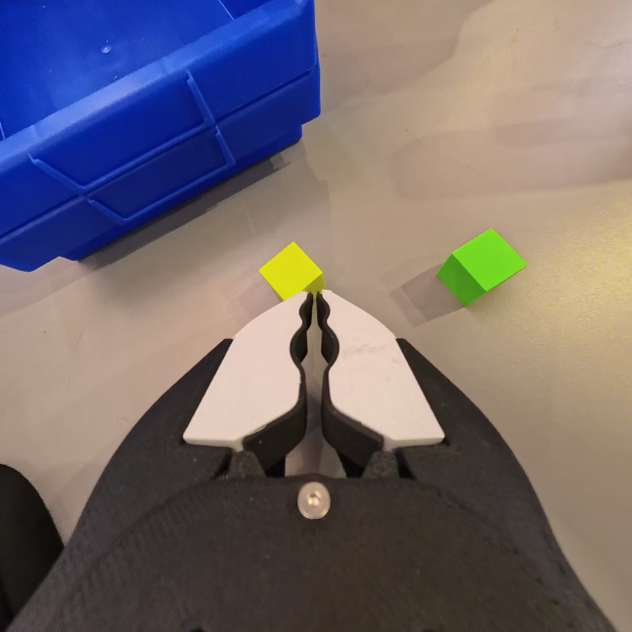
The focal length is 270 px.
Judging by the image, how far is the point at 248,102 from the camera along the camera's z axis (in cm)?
13.8

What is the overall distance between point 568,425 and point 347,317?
0.418 ft

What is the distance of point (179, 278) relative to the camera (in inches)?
6.96

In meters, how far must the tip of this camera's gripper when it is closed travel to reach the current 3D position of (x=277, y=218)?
0.073

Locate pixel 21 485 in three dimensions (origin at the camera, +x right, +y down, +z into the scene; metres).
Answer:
(-0.164, 0.094, 0.148)

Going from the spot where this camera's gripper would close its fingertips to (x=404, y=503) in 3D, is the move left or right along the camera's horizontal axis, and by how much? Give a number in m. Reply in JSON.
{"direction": "right", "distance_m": 0.016}

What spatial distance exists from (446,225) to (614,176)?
104 millimetres

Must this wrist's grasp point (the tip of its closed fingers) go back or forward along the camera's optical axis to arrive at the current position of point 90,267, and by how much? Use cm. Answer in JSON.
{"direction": "forward", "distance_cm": 4.4}

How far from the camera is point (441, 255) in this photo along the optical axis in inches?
6.35

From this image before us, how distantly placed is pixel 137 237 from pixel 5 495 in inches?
6.43

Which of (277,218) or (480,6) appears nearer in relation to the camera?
(277,218)

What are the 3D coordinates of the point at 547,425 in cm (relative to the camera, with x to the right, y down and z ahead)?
(11.6, 5.5, 13.2)

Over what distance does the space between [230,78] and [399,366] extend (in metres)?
0.150

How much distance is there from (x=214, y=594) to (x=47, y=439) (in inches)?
7.50

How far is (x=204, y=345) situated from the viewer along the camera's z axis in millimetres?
163

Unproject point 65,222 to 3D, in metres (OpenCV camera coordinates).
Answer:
(-0.135, -0.050, 0.143)

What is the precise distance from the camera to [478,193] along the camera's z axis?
0.169 meters

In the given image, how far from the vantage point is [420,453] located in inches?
2.39

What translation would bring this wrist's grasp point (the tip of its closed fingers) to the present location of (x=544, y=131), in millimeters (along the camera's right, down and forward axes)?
(151, -111, 32)

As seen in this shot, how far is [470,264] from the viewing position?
132 mm

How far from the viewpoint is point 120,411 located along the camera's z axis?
0.158 m

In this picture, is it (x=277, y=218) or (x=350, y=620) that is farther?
(x=277, y=218)

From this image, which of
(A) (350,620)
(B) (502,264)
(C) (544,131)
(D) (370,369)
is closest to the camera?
(A) (350,620)

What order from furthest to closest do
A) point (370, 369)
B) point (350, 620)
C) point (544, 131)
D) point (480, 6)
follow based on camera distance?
1. point (480, 6)
2. point (544, 131)
3. point (370, 369)
4. point (350, 620)

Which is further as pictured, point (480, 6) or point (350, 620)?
point (480, 6)

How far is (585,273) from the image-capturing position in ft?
0.490
